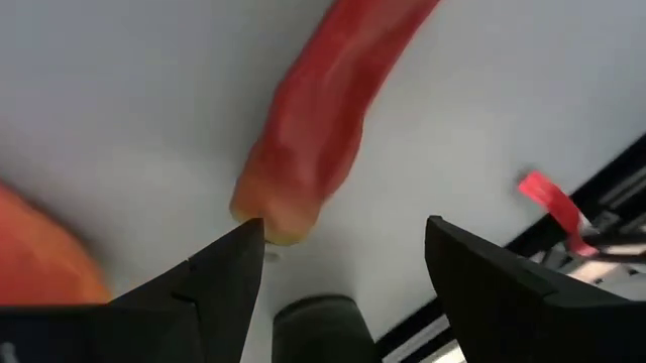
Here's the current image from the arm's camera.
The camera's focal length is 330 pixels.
Calculate the gripper-frame translation, excluding approach, that aligns the gripper with the chilli at (314, 120). Round it. Don't use digits.
Answer:
one centimetre to the left, three centimetres up
The chilli at (314, 120): still ahead of the fingertips after they advance 1 centimetre in the direction they face? (Y/N)
Answer:
Y
